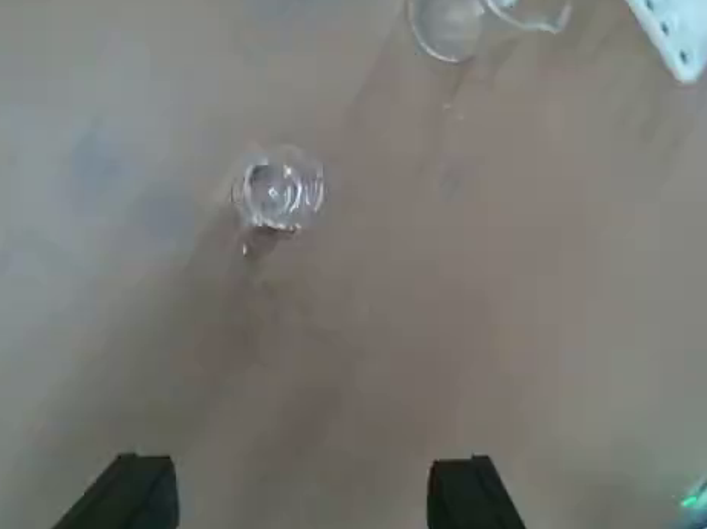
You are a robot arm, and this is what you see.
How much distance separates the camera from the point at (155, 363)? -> 39.0 cm
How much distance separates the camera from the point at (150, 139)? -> 38.3 cm
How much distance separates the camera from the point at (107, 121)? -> 37.3 cm
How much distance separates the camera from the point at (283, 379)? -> 42.4 cm
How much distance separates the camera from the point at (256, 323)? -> 41.5 cm
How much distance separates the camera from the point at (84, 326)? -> 37.3 cm
